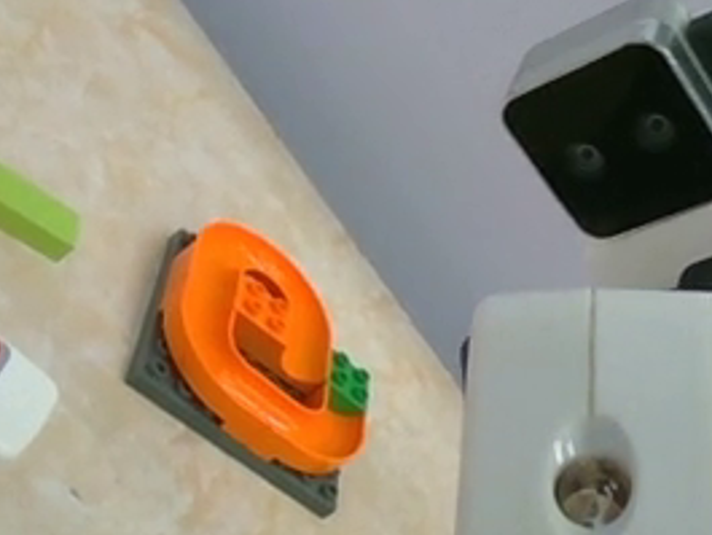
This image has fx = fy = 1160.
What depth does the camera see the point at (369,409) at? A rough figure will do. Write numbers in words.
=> seventy-four centimetres
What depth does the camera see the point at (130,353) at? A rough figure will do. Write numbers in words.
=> sixty centimetres
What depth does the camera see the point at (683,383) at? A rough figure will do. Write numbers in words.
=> eight centimetres
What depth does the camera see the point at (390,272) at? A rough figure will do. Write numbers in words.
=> ninety-two centimetres
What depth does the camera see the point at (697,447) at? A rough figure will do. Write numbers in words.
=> eight centimetres
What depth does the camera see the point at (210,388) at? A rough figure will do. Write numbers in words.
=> fifty-nine centimetres
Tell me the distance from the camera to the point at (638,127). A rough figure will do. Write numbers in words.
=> twenty-four centimetres
